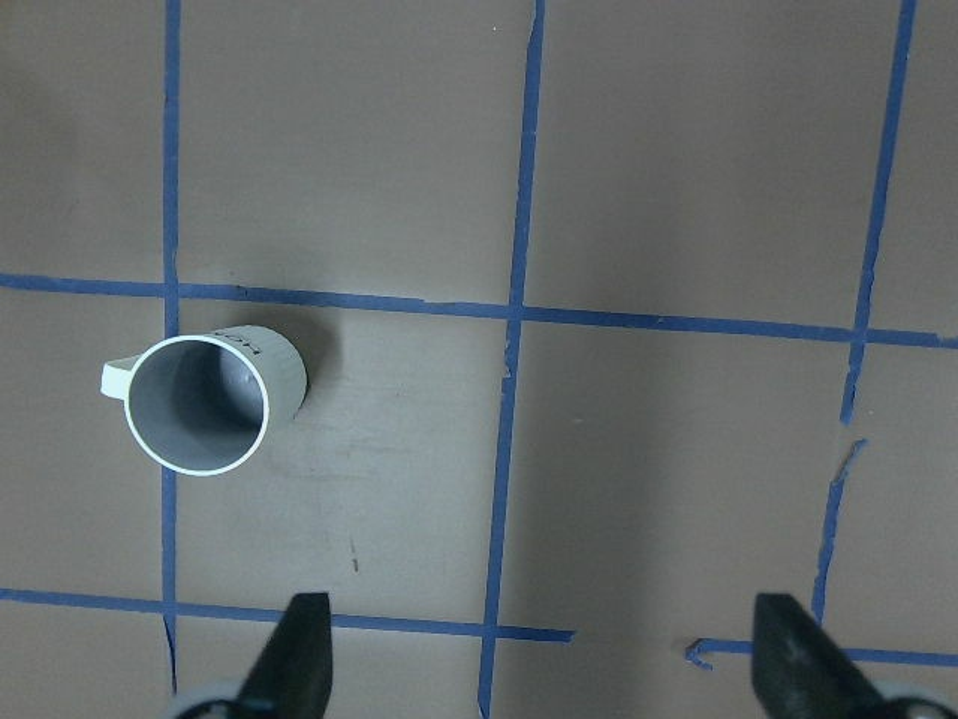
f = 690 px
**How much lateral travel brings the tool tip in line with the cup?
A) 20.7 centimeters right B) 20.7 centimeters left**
B

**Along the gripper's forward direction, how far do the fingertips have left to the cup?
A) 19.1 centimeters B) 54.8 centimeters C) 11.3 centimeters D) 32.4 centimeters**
D

